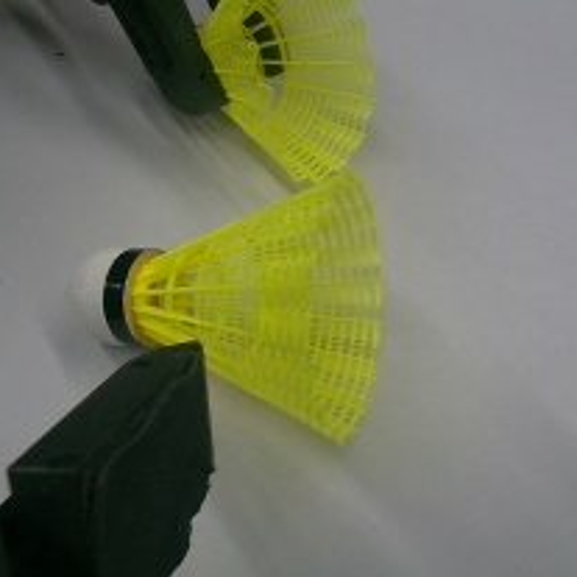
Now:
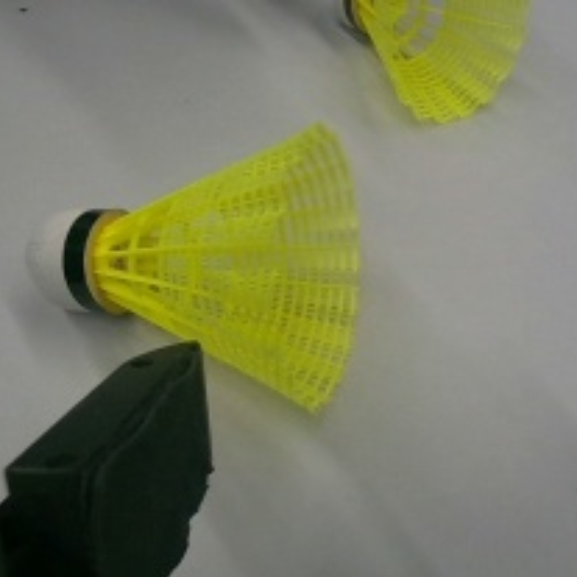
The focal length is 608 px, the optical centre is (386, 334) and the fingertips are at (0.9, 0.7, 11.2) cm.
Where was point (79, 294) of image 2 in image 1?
[116, 328]
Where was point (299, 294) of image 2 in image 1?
[324, 327]
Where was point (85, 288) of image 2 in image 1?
[122, 323]
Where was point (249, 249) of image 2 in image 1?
[278, 288]
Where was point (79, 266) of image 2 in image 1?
[118, 303]
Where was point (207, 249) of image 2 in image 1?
[240, 289]
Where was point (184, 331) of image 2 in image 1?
[218, 366]
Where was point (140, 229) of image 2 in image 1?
[177, 269]
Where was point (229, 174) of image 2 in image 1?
[263, 217]
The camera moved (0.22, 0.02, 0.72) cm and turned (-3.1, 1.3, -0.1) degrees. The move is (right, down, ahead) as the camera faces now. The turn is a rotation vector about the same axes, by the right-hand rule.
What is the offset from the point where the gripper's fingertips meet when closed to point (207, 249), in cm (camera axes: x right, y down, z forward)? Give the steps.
Same point in image 1: (240, 289)
Lens distortion: small
Without the rotation = (240, 289) rotated by (3.1, -1.3, 0.1) degrees = (225, 255)
Disparity in x = 225 − 207 = 18 px
Pixels from centre = 225 − 386 = -161 px
Depth = (focal length × move right − pixels from centre × move ahead) / disparity = (608 × 0.22 − (-161) × 0.72) / 18 = (133.76 − (-115.92)) / 18 = 249.68 / 18 = 13.9 cm
Right of the camera = (x − centre x) × depth / focal length = (207 − 386) × 13.9 / 608 = -4.1 cm
Down from the camera = (y − centre y) × depth / focal length = (249 − 334) × 13.9 / 608 = -1.9 cm
From the fingertips = (right, down, depth) − fingertips = (-4.1, -1.9, 13.9) − (0.9, 0.7, 11.2) = (-5.0, -2.6, 2.7) cm
Between the fingers? no
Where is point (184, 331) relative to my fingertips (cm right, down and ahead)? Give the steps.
Same point in image 1: (218, 366)
Lens distortion: small
Without the rotation = (218, 366) rotated by (3.1, -1.3, 0.1) degrees = (203, 333)
Disparity in x = 203 − 184 = 19 px
Pixels from centre = 203 − 386 = -183 px
Depth = (focal length × move right − pixels from centre × move ahead) / disparity = (608 × 0.22 − (-183) × 0.72) / 19 = (133.76 − (-131.76)) / 19 = 265.52 / 19 = 14.0 cm
Right of the camera = (x − centre x) × depth / focal length = (184 − 386) × 14.0 / 608 = -4.7 cm
Down from the camera = (y − centre y) × depth / focal length = (331 − 334) × 14.0 / 608 = -0.1 cm
From the fingertips = (right, down, depth) − fingertips = (-4.7, -0.1, 14.0) − (0.9, 0.7, 11.2) = (-5.6, -0.8, 2.8) cm
Between the fingers? no
